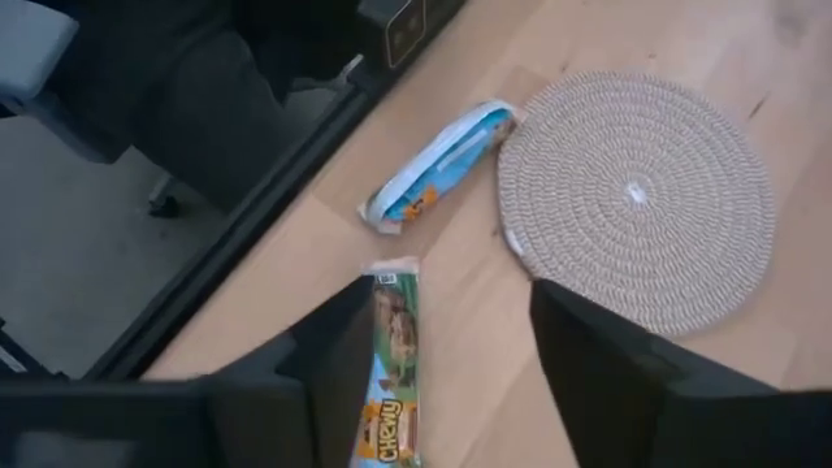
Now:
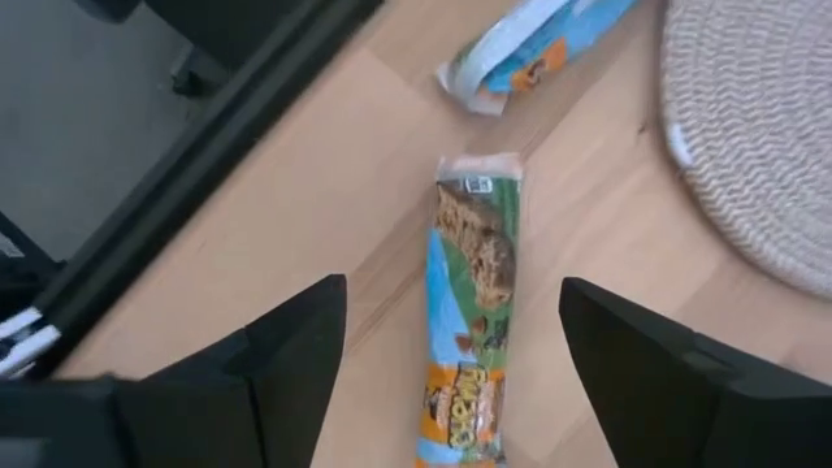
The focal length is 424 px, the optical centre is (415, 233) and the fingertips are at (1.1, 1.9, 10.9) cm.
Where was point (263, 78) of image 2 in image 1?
[244, 219]
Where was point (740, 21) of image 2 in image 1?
[540, 167]
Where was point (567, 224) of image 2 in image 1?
[451, 301]
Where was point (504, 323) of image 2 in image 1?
[412, 369]
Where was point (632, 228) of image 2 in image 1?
[493, 299]
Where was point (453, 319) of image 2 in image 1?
[376, 370]
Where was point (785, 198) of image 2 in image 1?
[584, 270]
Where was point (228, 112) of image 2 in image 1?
[222, 242]
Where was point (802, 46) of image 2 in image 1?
[578, 179]
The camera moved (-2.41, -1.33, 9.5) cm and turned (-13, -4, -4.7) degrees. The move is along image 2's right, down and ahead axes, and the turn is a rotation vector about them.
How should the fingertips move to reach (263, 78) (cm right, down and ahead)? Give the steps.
Match in image 1: (244, 219)
Lens distortion: small
Corrected for the turn = (244, 219) rotated by (13, 4, 4.7) degrees = (278, 109)
Parallax in y = 109 - 78 = 31 px
Pixels from centre = 109 - 233 = -124 px
Depth = (focal length * move down - pixels from centre * move ahead) / parallax = (424 * (-1.33) - (-124) * 9.5) / 31 = (-563.92 - (-1178)) / 31 = 614.08 / 31 = 19.8 cm
Right of the camera = (x - centre x) * depth / focal length = (263 - 415) * 19.8 / 424 = -7.1 cm
Down from the camera = (y - centre y) * depth / focal length = (78 - 233) * 19.8 / 424 = -7.2 cm
From the fingertips = (right, down, depth) - fingertips = (-7.1, -7.2, 19.8) - (1.1, 1.9, 10.9) = (-8.2, -9.1, 8.9) cm
Is that point where the fingertips would close? no
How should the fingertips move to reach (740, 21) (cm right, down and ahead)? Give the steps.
Match in image 1: (540, 167)
Lens distortion: small
Corrected for the turn = (540, 167) rotated by (13, 4, 4.7) degrees = (592, 73)
Parallax in x = 592 - 740 = -148 px
Pixels from centre = 592 - 415 = 177 px
Depth = (focal length * move right - pixels from centre * move ahead) / parallax = (424 * (-2.41) - 177 * 9.5) / (-148) = (-1021.84 - 1681.5) / (-148) = -2703.34 / (-148) = 18.3 cm
Right of the camera ≈ 14.2 cm
Down from the camera ≈ -9.3 cm
From the fingertips = (right, down, depth) - fingertips = (14.2, -9.3, 18.3) - (1.1, 1.9, 10.9) = (13.1, -11.2, 7.4) cm
Is that point where the fingertips would close? no
